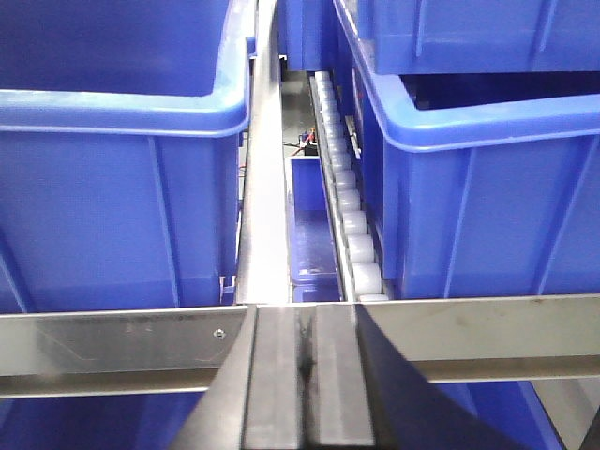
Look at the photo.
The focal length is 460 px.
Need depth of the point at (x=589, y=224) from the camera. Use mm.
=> ~306 mm
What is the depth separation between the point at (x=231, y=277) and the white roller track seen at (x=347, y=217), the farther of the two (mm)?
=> ~141 mm
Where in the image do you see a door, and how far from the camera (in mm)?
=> Not in view
